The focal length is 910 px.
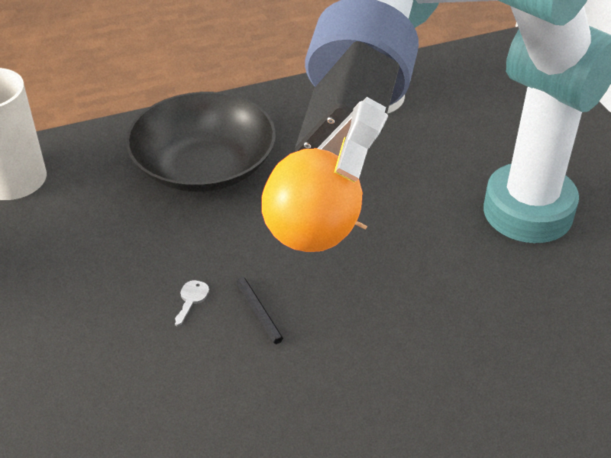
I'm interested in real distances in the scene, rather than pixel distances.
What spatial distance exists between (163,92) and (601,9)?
172.2 centimetres

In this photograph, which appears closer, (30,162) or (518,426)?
(518,426)

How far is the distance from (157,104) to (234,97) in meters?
0.082

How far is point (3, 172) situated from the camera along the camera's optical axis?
881mm

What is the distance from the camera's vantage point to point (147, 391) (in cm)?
74.1

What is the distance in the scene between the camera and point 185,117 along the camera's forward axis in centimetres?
97.3

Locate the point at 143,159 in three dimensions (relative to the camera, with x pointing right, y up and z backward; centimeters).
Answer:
(-16.4, 7.0, -92.3)

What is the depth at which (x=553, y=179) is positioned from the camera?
0.830 meters

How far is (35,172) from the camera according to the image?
905 millimetres

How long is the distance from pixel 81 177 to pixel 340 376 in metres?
0.359

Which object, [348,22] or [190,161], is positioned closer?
[348,22]

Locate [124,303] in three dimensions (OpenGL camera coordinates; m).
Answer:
(-0.161, -0.066, -0.809)

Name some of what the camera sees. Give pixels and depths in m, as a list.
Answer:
- key (192, 298): 0.809 m
- bowl (201, 140): 0.967 m

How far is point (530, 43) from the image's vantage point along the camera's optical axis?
27.85 inches

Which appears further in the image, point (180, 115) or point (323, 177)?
point (180, 115)

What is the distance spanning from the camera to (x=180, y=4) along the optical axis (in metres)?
2.878

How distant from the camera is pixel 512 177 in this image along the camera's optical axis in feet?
2.795

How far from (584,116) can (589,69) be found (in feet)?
0.969
